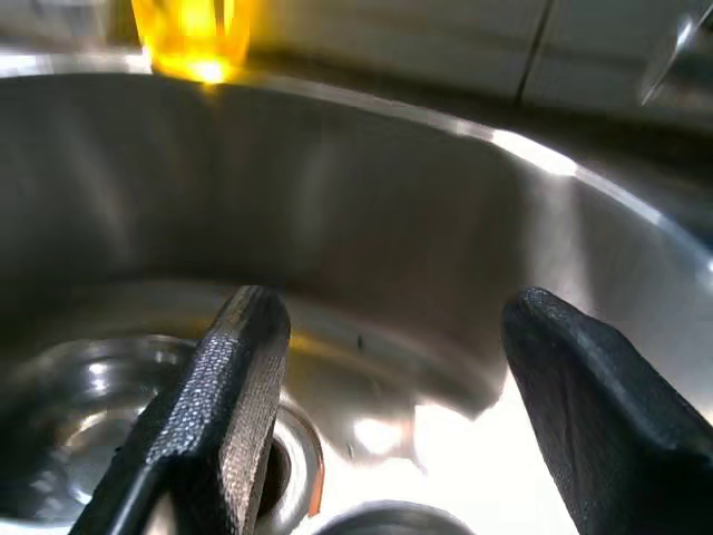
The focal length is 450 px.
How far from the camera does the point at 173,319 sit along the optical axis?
1.186 ft

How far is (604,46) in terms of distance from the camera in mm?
266

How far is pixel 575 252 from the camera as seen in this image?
9.49 inches

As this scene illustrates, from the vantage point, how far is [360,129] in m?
0.284

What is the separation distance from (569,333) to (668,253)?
0.522 feet

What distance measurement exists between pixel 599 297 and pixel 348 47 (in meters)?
0.227

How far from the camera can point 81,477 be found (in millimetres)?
289

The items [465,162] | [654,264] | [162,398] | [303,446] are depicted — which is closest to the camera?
[162,398]

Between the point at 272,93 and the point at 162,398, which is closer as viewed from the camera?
the point at 162,398

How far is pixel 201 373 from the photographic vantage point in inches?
2.62

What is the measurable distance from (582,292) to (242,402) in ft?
0.728

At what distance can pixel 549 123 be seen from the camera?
0.887 ft

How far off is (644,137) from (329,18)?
0.213m

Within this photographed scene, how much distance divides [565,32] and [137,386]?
370 millimetres

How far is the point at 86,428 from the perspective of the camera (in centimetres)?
30.9

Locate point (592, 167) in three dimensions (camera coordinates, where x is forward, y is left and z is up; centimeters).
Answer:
(23.8, -12.3, 5.0)

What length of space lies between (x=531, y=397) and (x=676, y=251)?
15.5 cm

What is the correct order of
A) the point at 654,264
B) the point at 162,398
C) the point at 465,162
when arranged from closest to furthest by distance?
the point at 162,398, the point at 654,264, the point at 465,162

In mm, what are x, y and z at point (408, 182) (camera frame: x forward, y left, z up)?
(290, -32, 51)

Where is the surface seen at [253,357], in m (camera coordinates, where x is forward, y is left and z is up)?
(0.073, 0.017, -0.015)

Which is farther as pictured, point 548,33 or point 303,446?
point 303,446

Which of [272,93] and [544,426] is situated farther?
[272,93]

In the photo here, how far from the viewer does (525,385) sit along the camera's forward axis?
0.090m
